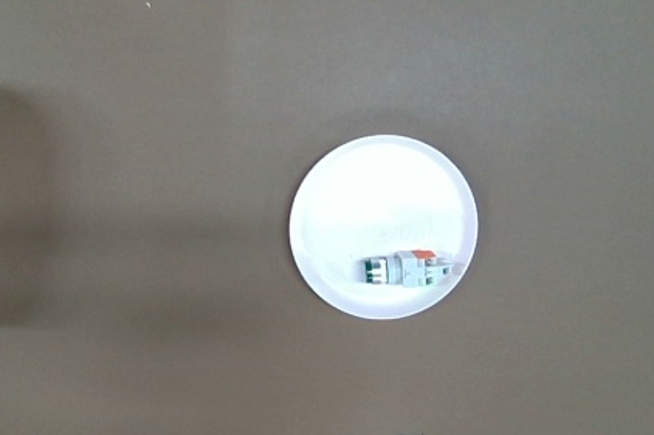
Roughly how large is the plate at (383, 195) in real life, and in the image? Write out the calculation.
True size: about 18.5 cm
Edge pixels: (290, 227), (476, 227)
Size in the image = 476 - 290 = 186 px
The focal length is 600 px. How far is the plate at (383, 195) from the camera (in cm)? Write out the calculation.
Depth = focal length * true size / size in the image = 600 * 18.5 / 186 = 59.7 cm
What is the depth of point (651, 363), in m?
0.614
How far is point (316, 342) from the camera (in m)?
0.631
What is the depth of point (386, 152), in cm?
59.4
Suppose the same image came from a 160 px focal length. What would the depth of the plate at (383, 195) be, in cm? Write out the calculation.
Depth = focal length * true size / size in the image = 160 * 18.5 / 186 = 15.9 cm
